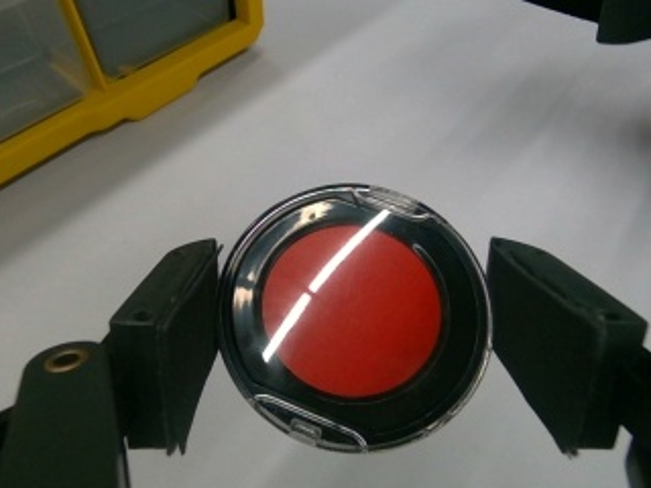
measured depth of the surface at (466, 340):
8 cm
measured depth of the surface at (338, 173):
28 cm
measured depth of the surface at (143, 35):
28 cm
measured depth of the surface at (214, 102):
31 cm
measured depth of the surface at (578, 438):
7 cm
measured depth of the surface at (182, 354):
7 cm
